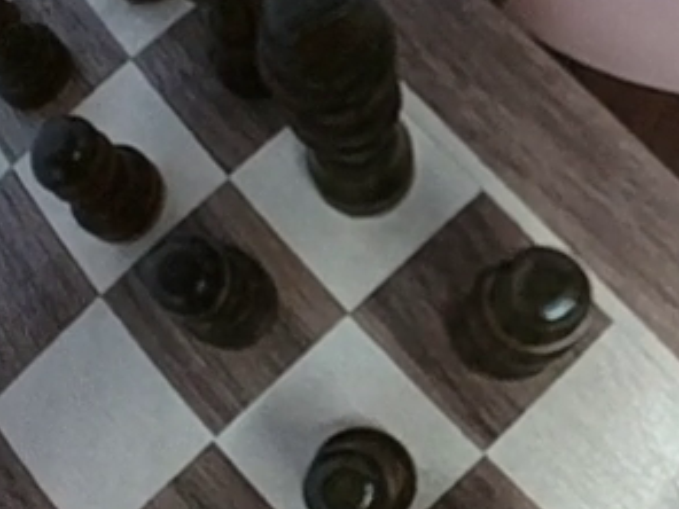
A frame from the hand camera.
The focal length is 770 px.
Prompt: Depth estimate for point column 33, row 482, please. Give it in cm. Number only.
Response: 12.3

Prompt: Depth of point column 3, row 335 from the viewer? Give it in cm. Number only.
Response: 12.9

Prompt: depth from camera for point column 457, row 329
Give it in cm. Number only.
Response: 11.5

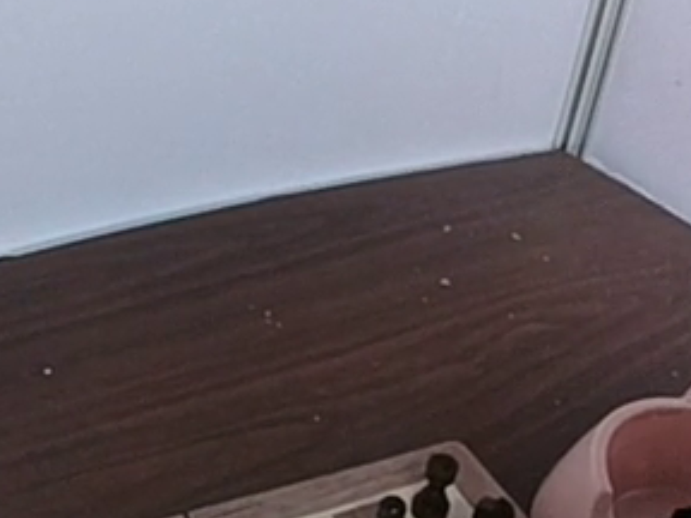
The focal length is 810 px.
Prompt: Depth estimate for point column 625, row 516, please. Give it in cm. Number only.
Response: 38.3

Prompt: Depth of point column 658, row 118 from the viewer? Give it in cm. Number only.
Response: 83.0

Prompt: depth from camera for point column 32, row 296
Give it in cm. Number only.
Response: 49.6

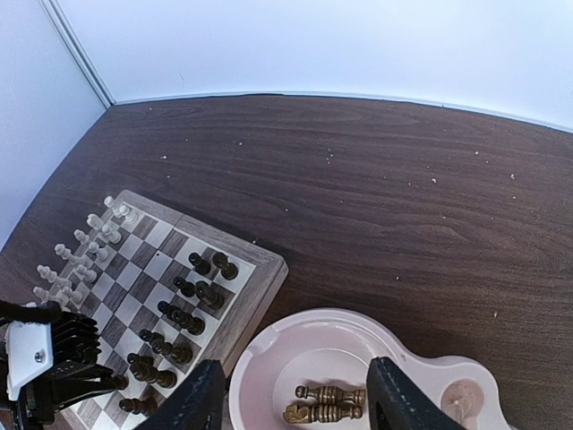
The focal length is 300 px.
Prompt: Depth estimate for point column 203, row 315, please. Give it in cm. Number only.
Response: 27.0

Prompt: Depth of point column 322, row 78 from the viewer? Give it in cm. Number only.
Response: 49.0

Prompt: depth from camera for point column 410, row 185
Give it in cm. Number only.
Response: 34.2

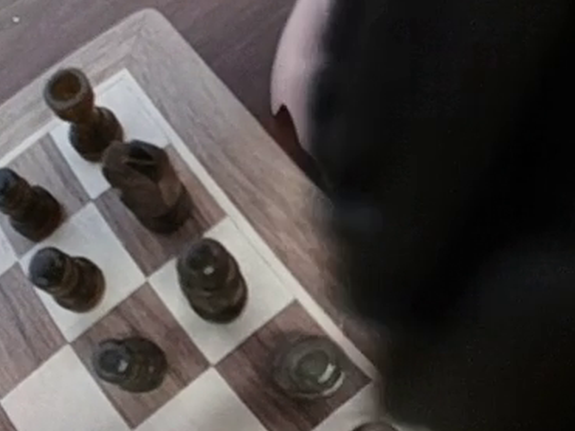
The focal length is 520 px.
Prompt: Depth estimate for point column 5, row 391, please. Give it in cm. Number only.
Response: 13.3

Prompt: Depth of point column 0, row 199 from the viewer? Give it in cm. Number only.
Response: 12.5

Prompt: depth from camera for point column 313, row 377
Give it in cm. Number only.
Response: 9.1

